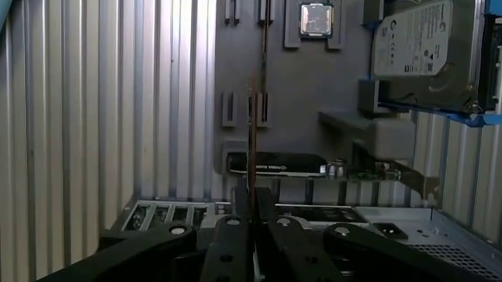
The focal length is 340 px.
Q: Check whether the processor chip located at <316, 16> measures more than 6.4 centimeters from side to side.
A: No
Q: Estimate how far from the lens the processor chip located at <316, 16> is.
A: 35.6 centimeters
